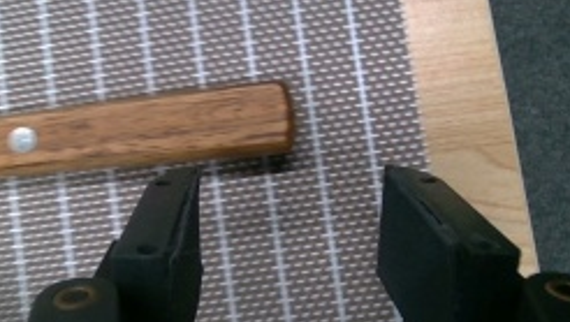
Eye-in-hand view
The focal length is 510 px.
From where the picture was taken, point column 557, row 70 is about 33 inches away.
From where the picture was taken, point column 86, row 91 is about 5 inches away.
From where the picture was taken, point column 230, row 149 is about 4 inches away.
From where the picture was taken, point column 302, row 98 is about 5 inches away.
